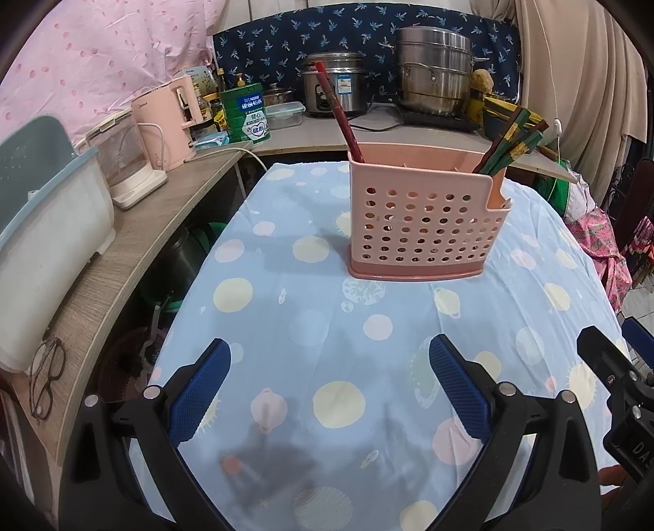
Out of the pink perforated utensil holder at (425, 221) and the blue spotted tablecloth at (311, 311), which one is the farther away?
The blue spotted tablecloth
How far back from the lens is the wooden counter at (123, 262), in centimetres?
29.4 cm
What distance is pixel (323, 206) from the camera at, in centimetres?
40.9 cm
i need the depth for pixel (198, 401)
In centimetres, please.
7.6 cm
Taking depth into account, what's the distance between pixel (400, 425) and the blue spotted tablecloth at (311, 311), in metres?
0.152 m
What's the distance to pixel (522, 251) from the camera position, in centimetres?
31.4 cm
